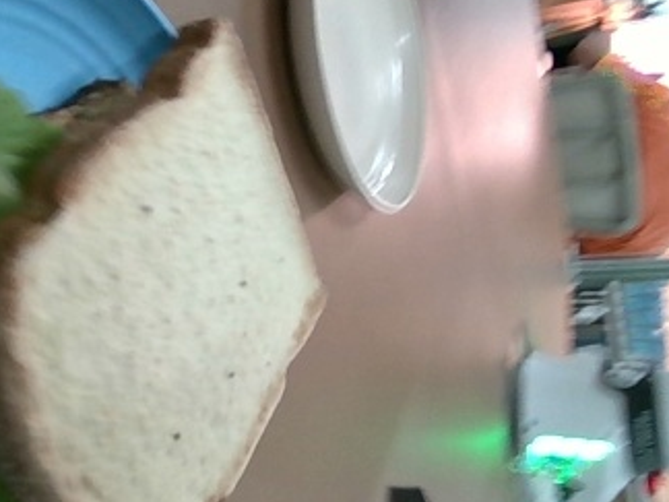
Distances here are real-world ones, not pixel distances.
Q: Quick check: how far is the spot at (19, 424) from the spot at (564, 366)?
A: 87.6 cm
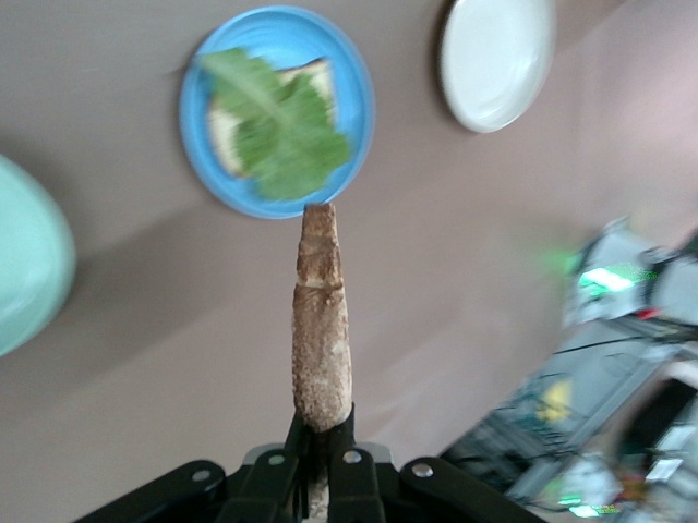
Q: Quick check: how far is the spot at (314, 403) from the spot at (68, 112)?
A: 34.7 cm
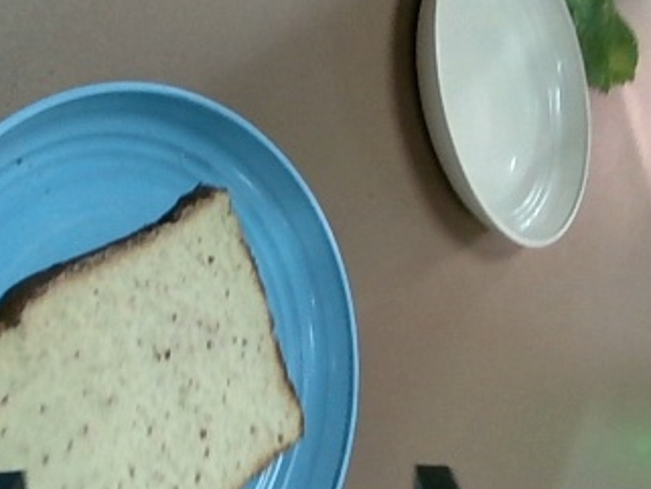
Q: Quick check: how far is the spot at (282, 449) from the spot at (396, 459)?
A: 11.5 cm
